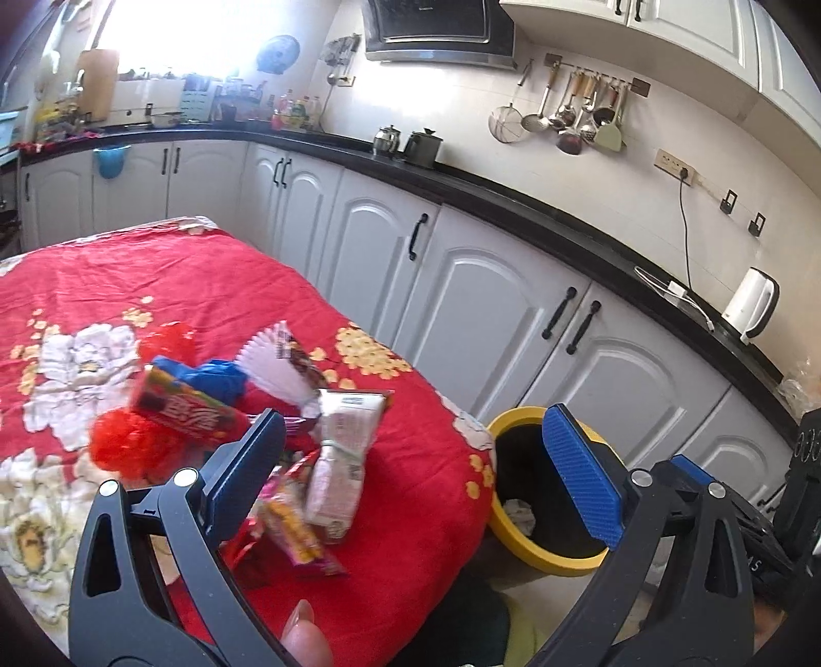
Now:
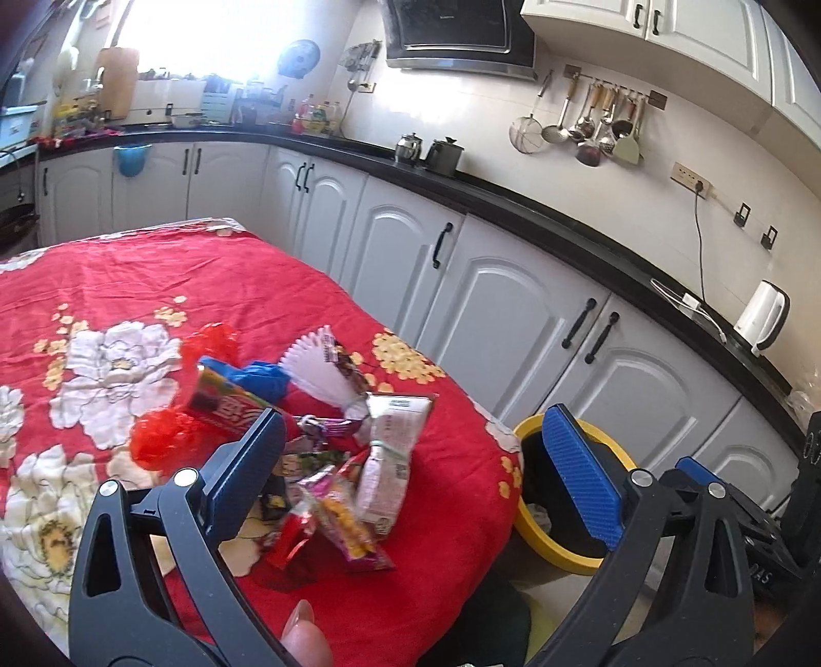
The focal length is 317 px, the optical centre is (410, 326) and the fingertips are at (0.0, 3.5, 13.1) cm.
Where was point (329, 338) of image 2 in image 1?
[283, 334]
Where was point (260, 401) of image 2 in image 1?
[210, 400]
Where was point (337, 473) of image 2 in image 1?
[286, 474]
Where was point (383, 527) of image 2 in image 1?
[335, 530]
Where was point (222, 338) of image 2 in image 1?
[178, 337]
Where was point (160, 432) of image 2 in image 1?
[115, 433]
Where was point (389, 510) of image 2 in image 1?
[342, 513]
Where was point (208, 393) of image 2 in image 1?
[155, 392]
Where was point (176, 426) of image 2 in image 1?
[129, 426]
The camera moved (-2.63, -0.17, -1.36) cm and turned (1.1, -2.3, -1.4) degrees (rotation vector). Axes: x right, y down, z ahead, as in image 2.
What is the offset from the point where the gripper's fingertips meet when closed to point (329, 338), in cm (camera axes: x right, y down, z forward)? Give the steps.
Match in image 1: (283, 334)
Lens distortion: too large to triangulate
Depth by eye ≈ 27.1 cm
Right of the camera ≈ -7.1 cm
Down from the camera ≈ 1.0 cm
From the fingertips = (right, down, depth) − fingertips = (-7.1, 1.0, 27.1) − (0.0, 3.5, 13.1) = (-7.1, -2.5, 14.0) cm
Would closing now pinch that exact spot? no
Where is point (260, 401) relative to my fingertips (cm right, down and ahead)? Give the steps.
Match in image 1: (210, 400)
Lens distortion: too large to triangulate
Depth by eye ≈ 19.9 cm
Right of the camera ≈ -10.5 cm
Down from the camera ≈ 5.2 cm
From the fingertips = (right, down, depth) − fingertips = (-10.5, 5.2, 19.9) − (0.0, 3.5, 13.1) = (-10.5, 1.7, 6.8) cm
Would closing now pinch that exact spot? no
